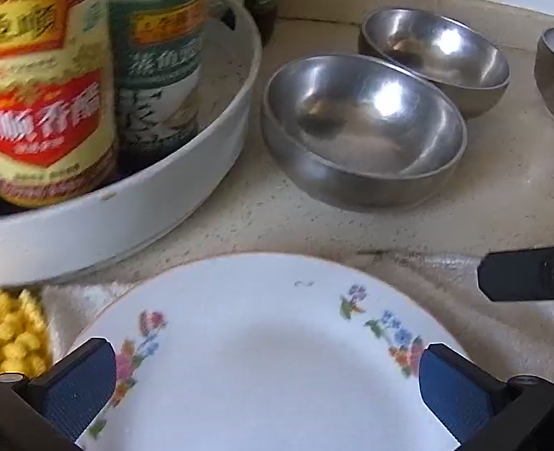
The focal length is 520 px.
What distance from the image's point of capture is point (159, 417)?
0.195 m

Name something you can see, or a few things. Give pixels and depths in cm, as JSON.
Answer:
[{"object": "white round tray", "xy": [49, 239], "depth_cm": 20.6}]

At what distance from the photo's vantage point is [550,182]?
34.5 cm

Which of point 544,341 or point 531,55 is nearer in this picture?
point 544,341

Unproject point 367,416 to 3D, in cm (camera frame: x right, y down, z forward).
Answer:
(3.8, 7.9, 20.6)

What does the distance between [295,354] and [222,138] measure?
0.110 meters

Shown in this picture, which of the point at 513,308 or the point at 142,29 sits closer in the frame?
the point at 142,29

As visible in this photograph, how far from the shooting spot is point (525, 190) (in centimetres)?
33.4

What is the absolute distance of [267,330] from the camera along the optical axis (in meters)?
0.226

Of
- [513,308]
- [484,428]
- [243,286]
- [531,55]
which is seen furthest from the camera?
[531,55]

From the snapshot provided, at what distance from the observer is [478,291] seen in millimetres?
264

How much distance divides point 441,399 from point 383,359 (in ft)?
0.292

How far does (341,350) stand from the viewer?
22.3 centimetres

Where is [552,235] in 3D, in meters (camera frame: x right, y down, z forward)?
(0.180, 0.006, 0.308)

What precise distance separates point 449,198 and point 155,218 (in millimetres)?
183

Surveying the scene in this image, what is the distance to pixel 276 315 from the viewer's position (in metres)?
0.228

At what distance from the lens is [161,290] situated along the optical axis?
0.725 ft

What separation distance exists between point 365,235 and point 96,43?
0.577 ft
